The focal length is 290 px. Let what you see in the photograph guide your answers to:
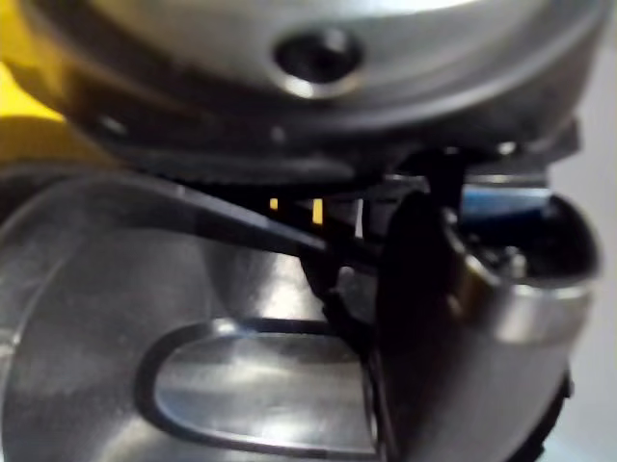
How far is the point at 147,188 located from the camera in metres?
0.077

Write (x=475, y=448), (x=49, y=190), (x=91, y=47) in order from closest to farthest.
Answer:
(x=91, y=47)
(x=475, y=448)
(x=49, y=190)

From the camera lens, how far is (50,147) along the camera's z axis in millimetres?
109

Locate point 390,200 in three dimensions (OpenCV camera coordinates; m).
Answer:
(0.022, -0.015, 0.092)

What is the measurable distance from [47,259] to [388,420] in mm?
146

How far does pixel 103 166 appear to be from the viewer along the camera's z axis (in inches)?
2.91

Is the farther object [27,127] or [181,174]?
[27,127]

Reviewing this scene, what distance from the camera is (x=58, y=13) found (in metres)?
0.037

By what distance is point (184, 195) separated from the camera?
7.7cm

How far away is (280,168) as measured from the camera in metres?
0.059

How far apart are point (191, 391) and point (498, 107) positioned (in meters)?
0.142

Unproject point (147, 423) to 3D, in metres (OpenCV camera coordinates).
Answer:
(-0.070, 0.071, 0.116)

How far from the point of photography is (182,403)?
12.1 cm

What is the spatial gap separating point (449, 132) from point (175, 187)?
69 millimetres

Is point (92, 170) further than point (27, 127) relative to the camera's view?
No

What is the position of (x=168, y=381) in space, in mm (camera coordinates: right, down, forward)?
(-63, 56, 119)

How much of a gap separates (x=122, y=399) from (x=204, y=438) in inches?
1.80

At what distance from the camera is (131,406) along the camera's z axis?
0.115 m

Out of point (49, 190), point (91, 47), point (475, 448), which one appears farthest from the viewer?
point (49, 190)

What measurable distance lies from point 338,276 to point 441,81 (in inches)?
2.79

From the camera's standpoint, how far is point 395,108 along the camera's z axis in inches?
1.86

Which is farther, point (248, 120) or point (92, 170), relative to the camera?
point (92, 170)
